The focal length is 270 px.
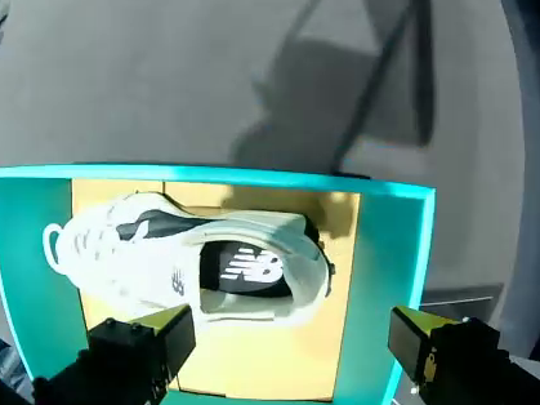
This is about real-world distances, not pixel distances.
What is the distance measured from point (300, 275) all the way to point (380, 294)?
8.1 centimetres

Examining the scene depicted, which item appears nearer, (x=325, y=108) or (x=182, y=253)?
(x=182, y=253)

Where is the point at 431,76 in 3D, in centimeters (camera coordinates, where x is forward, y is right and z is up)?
(26.9, 19.4, 16.0)

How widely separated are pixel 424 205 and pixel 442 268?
20.5 cm

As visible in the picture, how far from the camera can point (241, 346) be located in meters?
0.294

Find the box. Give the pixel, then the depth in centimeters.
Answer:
[384, 292], 19.3 centimeters

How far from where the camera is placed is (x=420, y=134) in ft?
0.905

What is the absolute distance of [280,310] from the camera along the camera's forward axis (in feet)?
0.637

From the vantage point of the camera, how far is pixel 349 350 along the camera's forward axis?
258 mm

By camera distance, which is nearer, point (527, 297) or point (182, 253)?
point (182, 253)

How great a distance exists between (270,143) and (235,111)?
0.052m

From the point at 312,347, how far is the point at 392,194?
23.5cm

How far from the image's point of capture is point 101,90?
281 mm

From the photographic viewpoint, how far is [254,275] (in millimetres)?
240

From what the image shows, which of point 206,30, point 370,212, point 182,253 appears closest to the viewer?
point 182,253

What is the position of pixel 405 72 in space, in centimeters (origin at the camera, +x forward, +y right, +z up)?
(27.0, 15.6, 15.8)

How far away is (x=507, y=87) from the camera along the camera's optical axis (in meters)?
0.265

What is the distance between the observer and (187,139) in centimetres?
28.3
